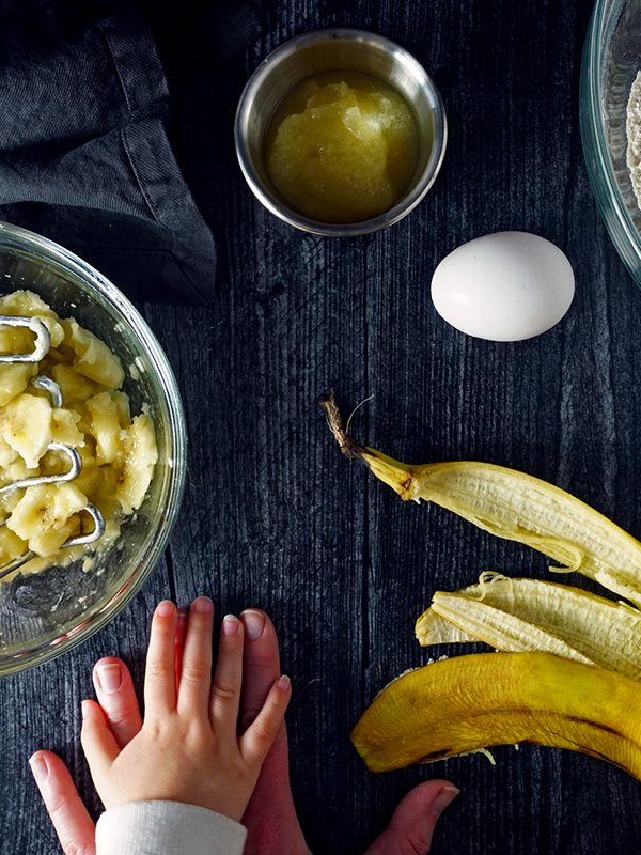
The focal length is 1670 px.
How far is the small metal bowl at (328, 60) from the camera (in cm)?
66.1
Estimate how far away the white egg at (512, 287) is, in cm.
66.2
